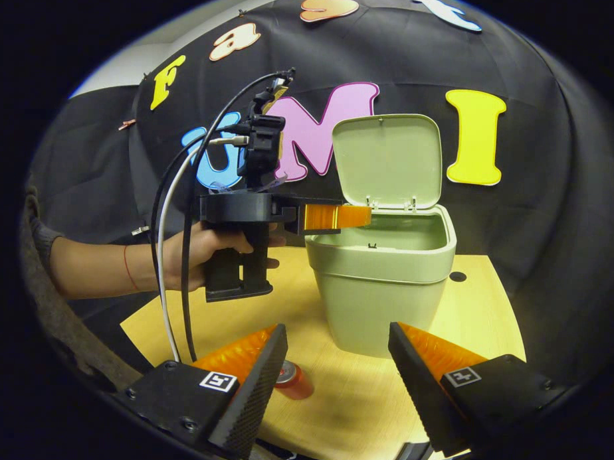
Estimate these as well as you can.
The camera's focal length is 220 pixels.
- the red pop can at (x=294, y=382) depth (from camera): 0.231 m
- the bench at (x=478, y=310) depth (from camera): 0.355 m
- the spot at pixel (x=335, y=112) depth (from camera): 0.475 m
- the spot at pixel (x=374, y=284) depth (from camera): 0.238 m
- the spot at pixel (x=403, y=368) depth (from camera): 0.091 m
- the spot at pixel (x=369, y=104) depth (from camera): 0.431 m
